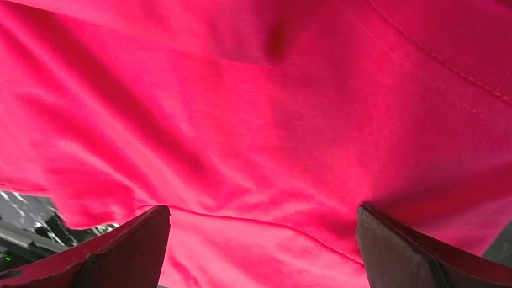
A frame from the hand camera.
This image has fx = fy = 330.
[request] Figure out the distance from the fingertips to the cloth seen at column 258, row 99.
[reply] 5.1 cm
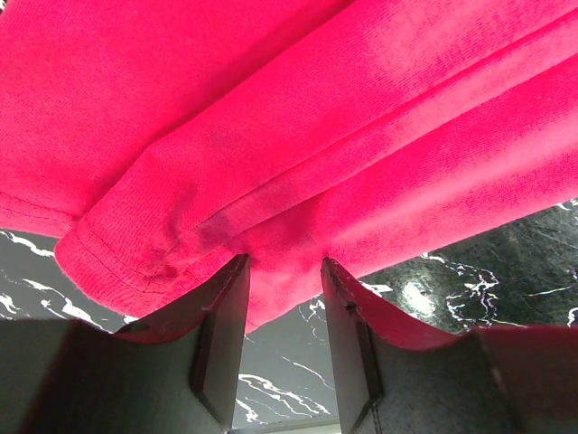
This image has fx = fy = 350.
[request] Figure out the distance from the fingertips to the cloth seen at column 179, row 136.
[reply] 6.7 cm
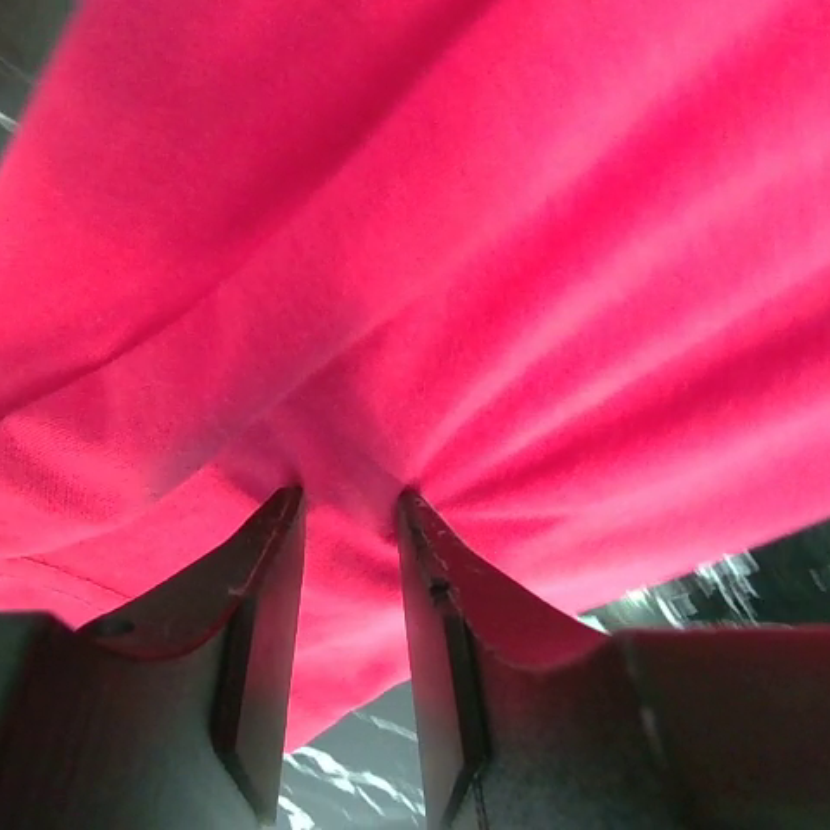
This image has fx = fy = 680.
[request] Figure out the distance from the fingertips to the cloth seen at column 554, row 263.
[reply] 6.9 cm
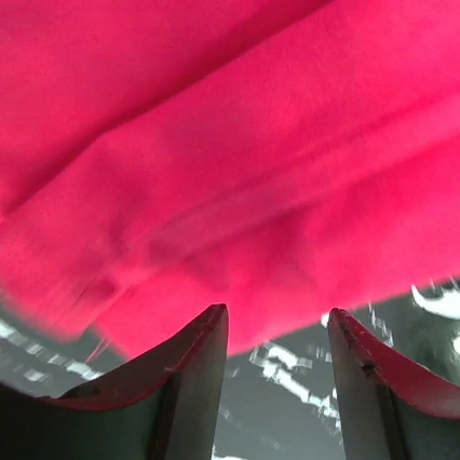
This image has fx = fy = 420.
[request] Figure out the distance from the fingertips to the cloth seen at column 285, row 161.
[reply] 5.9 cm
